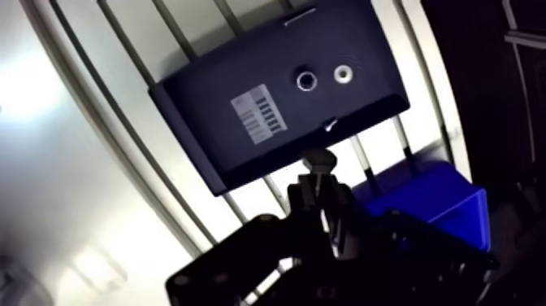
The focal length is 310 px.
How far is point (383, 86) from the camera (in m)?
0.28
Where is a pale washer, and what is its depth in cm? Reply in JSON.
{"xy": [343, 74], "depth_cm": 27.8}
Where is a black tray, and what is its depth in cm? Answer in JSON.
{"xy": [204, 98], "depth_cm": 28.9}
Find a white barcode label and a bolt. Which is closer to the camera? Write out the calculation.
White barcode label: at (258, 114), depth: about 29.5 cm
Bolt: at (318, 157), depth: about 17.0 cm
Comparison: 17.0 < 29.5
Answer: bolt
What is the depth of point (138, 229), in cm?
34.8
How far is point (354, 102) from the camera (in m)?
0.29
